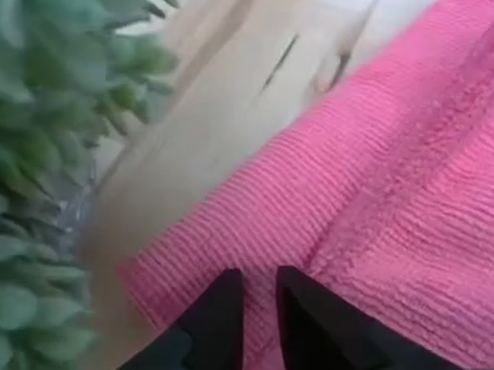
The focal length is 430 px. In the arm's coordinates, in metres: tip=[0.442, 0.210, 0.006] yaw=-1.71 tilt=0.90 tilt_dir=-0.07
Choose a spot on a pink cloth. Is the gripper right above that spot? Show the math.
Pink cloth: at (442, 193)
Where the gripper would land: (256, 292)
Error right in the picture ≈ 0.052 m
Error up in the picture ≈ 0.024 m
Picture right, in the arm's axes = (cos(yaw), sin(yaw)) = (cos(-1.71), sin(-1.71)) = (-0.139, -0.990)
Picture up, in the arm's axes = (-sin(yaw), cos(yaw)) = (0.990, -0.139)
Move = error right × picture right + error up × picture up = 0.052 × (-0.139, -0.990) + 0.024 × (0.990, -0.139) = (0.017, -0.055) m
Goal = tip + move = (0.442, 0.210) + (0.017, -0.055) = (0.459, 0.155) m
Length of the move = √(0.017² + (-0.055)²) = 0.058 m
Lined up (within 0.02 m)? 0.058 ≥ 0.02, so no
